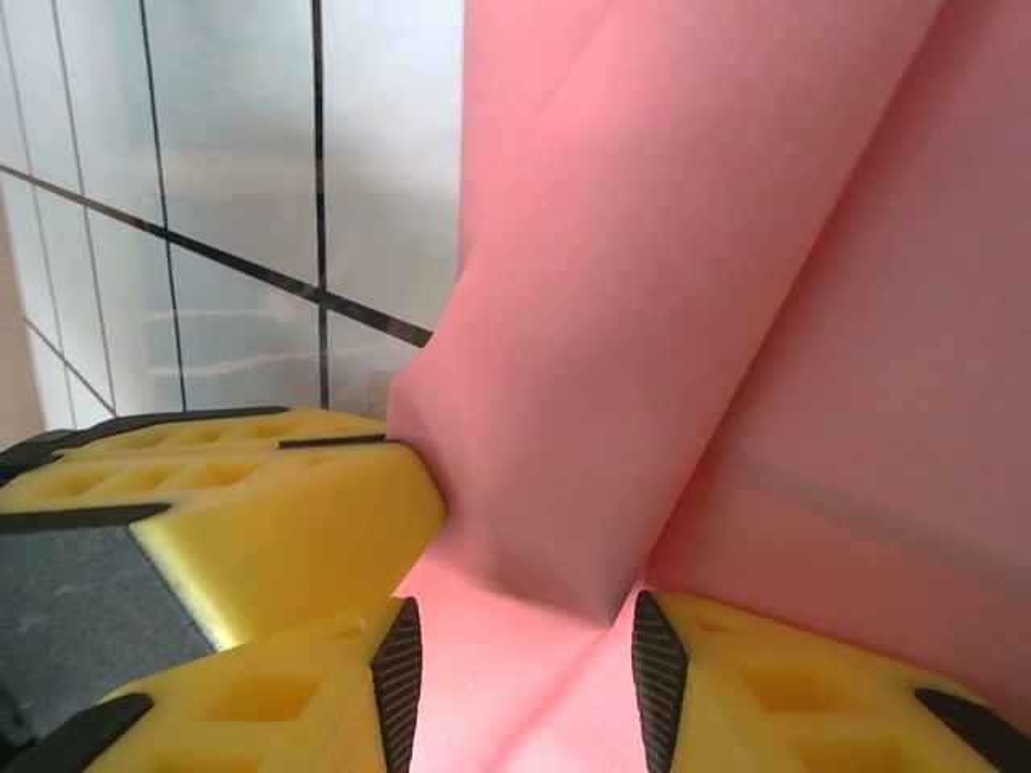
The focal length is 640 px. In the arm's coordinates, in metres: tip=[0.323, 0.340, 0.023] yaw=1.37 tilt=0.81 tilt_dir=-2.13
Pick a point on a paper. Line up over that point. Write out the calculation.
Paper: at (693, 290)
Where the gripper would land: (592, 590)
Error right in the picture ≈ 0.018 m
Error up in the picture ≈ 0.049 m
Picture right, in the arm's axes = (cos(yaw), sin(yaw)) = (cos(1.37), sin(1.37)) = (0.199, 0.980)
Picture up, in the arm's axes = (-sin(yaw), cos(yaw)) = (-0.980, 0.199)
Move = error right × picture right + error up × picture up = 0.018 × (0.199, 0.980) + 0.049 × (-0.980, 0.199) = (-0.044, 0.027) m
New position = tip + move = (0.323, 0.340) + (-0.044, 0.027) = (0.279, 0.367) m
Length of the move = √((-0.044)² + 0.027²) = 0.052 m
Lined up before moving (within 0.02 m)? 0.052 ≥ 0.02, so no
